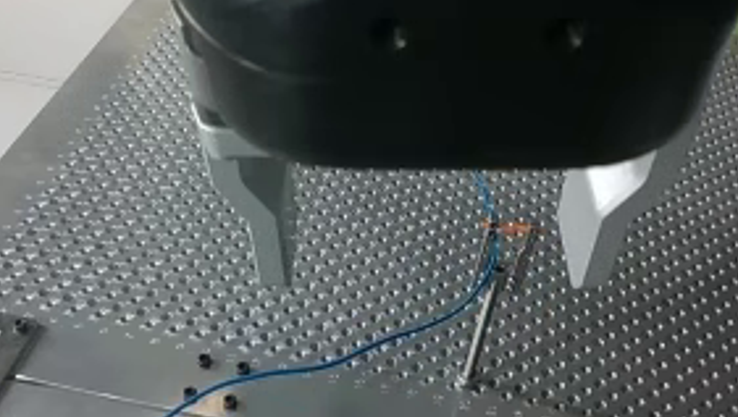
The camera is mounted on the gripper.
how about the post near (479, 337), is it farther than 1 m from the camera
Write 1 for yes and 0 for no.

0

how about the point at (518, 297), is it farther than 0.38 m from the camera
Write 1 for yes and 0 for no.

1

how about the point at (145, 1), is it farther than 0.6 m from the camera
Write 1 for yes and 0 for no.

1

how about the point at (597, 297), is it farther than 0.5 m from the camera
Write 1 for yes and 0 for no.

1

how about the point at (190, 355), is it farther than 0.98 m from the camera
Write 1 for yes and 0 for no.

0

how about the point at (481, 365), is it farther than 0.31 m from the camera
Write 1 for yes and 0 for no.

1

